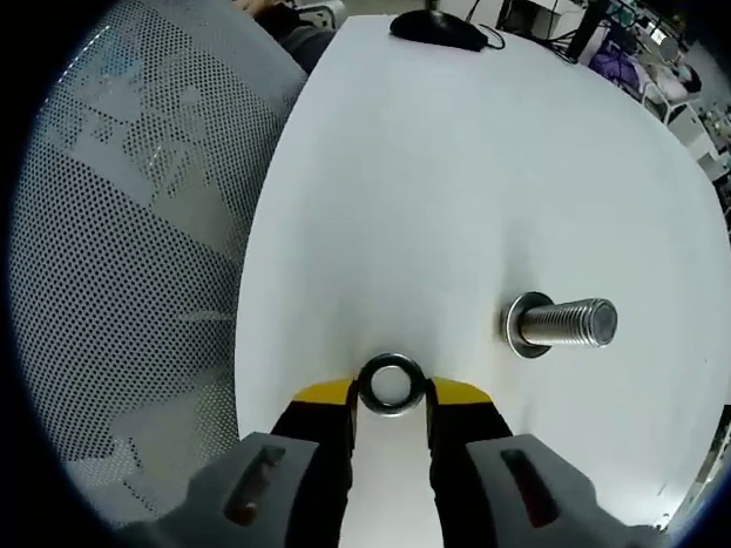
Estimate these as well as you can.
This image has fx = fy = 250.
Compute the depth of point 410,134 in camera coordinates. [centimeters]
15.2
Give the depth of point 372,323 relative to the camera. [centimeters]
13.1
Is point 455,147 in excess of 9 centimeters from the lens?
Yes
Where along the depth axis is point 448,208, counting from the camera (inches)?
5.5
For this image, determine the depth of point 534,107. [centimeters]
15.1
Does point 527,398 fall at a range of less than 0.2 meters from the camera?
Yes
